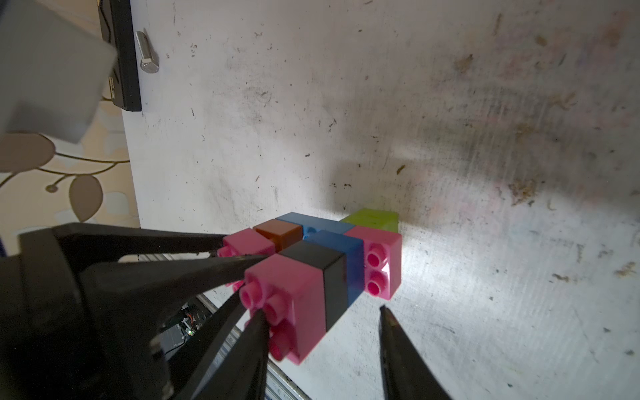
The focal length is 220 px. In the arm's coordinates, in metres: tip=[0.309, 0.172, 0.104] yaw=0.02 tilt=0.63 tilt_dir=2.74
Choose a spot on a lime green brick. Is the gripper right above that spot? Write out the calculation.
Lime green brick: at (372, 220)
Going straight down, the gripper lands at: (371, 270)
Gap right in the image ≈ -0.016 m
Gap up in the image ≈ 0.016 m
Image right, in the arm's axes = (cos(yaw), sin(yaw)) = (cos(0.02), sin(0.02)) = (1.000, 0.020)
Image up, in the arm's axes = (-sin(yaw), cos(yaw)) = (-0.020, 1.000)
Move = gap right × image right + gap up × image up = -0.016 × (1.000, 0.020) + 0.016 × (-0.020, 1.000) = (-0.016, 0.016) m
Target = tip + move = (0.309, 0.172) + (-0.016, 0.016) = (0.293, 0.188) m
Length of the move = √((-0.016)² + 0.016²) = 0.023 m
Lined up (within 0.02 m)? 0.023 ≥ 0.02, so no
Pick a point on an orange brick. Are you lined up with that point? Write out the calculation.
Orange brick: at (277, 230)
Going straight down, the gripper lands at: (371, 270)
Gap right in the image ≈ -0.068 m
Gap up in the image ≈ 0.012 m
Image right, in the arm's axes = (cos(yaw), sin(yaw)) = (cos(0.02), sin(0.02)) = (1.000, 0.020)
Image up, in the arm's axes = (-sin(yaw), cos(yaw)) = (-0.020, 1.000)
Move = gap right × image right + gap up × image up = -0.068 × (1.000, 0.020) + 0.012 × (-0.020, 1.000) = (-0.068, 0.011) m
Target = tip + move = (0.309, 0.172) + (-0.068, 0.011) = (0.241, 0.183) m
Length of the move = √((-0.068)² + 0.011²) = 0.069 m
Lined up (within 0.02 m)? 0.069 ≥ 0.02, so no
